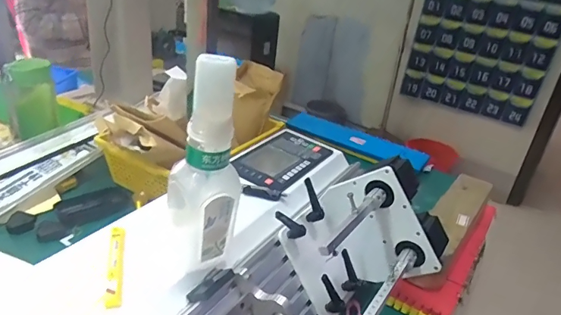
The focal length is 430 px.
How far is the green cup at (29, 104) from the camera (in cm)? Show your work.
Opposite edges: (23, 58), (36, 135)
Real size parallel to the image plane ≈ 14.3 cm
Apparent size = √((36 - 23)² + (135 - 58)²) = 78 px
Depth = focal length · real size / apparent size = 430 · 14.3 / 78 = 78.8 cm
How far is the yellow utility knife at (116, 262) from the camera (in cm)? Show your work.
Opposite edges: (116, 226), (112, 308)
Real size parallel to the image plane ≈ 7.9 cm
Apparent size = √((116 - 112)² + (308 - 226)²) = 82 px
Depth = focal length · real size / apparent size = 430 · 7.9 / 82 = 41.4 cm
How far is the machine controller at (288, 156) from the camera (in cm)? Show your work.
Opposite edges: (232, 163), (333, 152)
Real size parallel to the image plane ≈ 15.6 cm
Apparent size = √((333 - 232)² + (163 - 152)²) = 102 px
Depth = focal length · real size / apparent size = 430 · 15.6 / 102 = 65.8 cm
